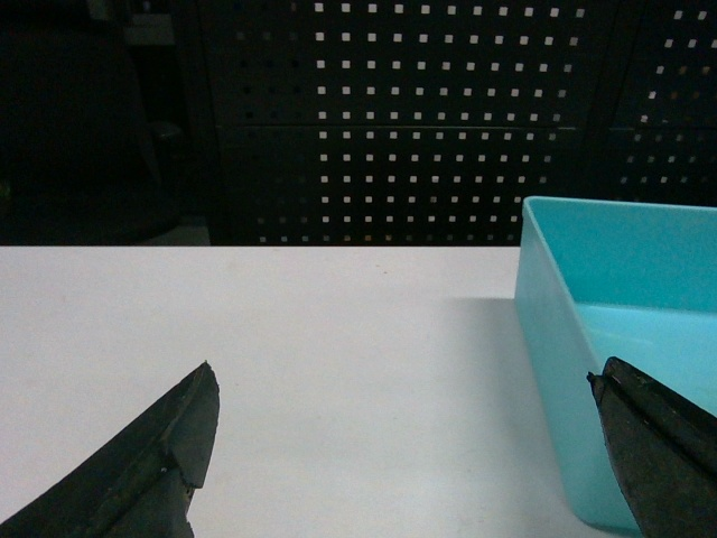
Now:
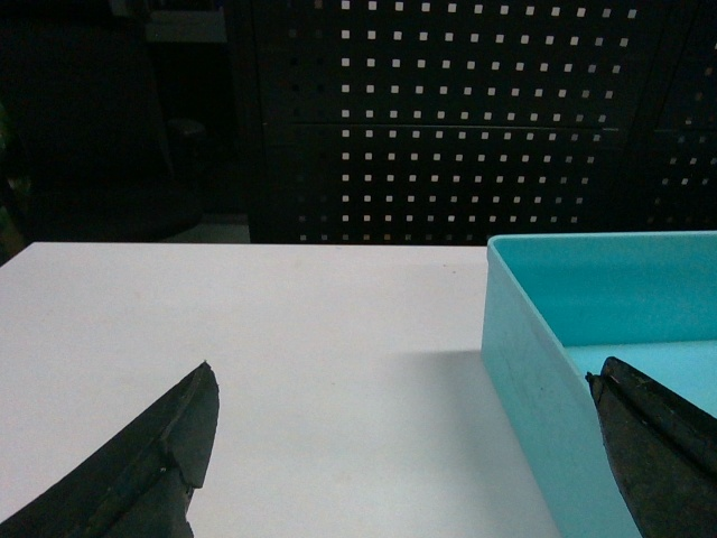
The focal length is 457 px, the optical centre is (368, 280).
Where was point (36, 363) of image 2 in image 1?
out of view
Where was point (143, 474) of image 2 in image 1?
on the gripper
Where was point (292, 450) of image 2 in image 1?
hidden
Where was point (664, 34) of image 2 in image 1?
[614, 33]
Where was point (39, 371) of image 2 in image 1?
out of view
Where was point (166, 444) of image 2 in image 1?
on the gripper
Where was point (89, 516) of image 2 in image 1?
on the gripper
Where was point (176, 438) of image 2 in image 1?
on the gripper
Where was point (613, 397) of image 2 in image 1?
on the gripper
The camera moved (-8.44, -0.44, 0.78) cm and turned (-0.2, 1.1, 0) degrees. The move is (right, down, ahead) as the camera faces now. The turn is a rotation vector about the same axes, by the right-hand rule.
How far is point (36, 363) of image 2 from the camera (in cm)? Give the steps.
Same point in image 1: out of view, so can't triangulate
Estimated depth ≈ 37.3 cm
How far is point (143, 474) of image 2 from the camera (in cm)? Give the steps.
Same point in image 1: it moves with the camera, so can't triangulate
Estimated depth ≈ 7.0 cm
